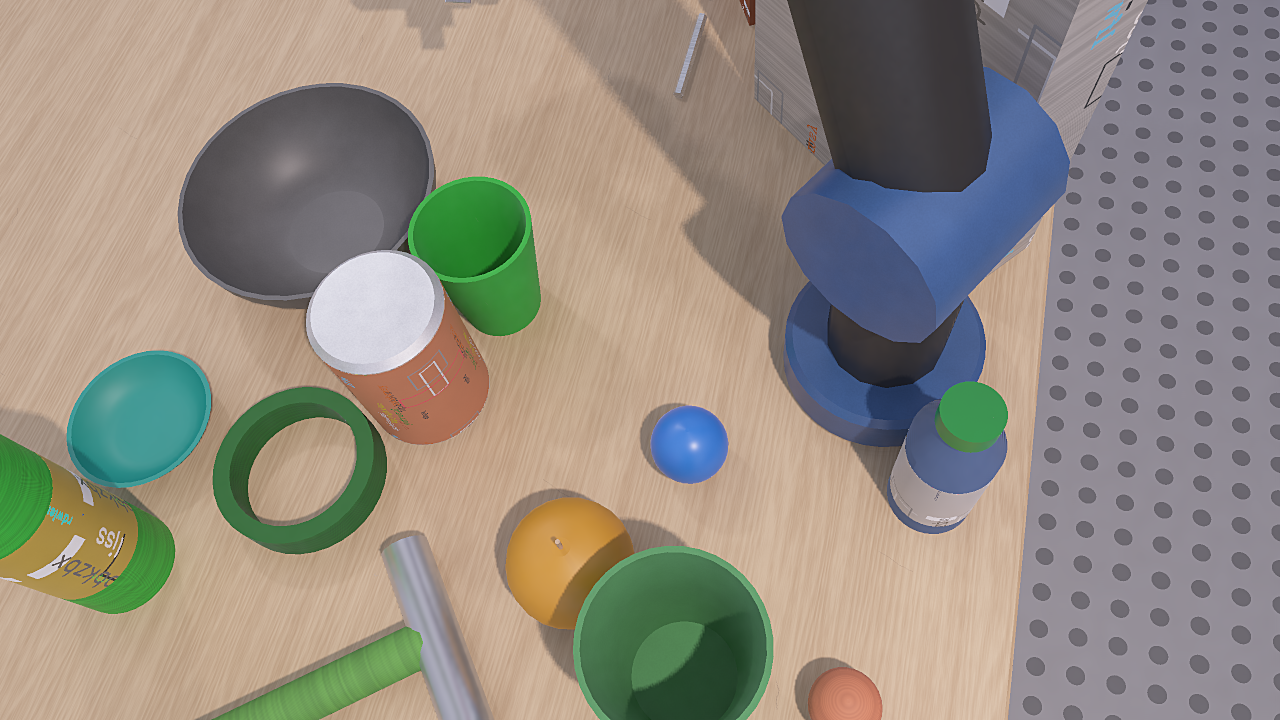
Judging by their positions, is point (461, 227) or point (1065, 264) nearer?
point (461, 227)

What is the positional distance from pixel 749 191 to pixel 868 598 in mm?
274

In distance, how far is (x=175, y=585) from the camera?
0.573 m

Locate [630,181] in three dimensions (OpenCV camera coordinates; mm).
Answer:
(-6, -121, 666)

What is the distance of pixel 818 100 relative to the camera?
392 millimetres

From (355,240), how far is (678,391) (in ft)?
0.804

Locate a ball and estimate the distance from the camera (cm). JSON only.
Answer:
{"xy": [844, 696], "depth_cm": 47.8}

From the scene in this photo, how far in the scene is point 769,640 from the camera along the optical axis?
0.432 m

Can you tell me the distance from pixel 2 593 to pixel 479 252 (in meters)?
0.345

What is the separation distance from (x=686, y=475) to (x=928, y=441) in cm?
13.6

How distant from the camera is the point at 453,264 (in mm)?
610

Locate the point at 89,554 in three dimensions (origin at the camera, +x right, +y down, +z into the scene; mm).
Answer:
(-284, 100, 509)

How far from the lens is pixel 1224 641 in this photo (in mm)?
1373

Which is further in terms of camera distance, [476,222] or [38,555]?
[476,222]

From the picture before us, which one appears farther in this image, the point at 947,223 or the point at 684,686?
the point at 684,686

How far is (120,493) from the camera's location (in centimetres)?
60.2

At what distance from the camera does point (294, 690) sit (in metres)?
0.516

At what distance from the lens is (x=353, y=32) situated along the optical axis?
750 millimetres
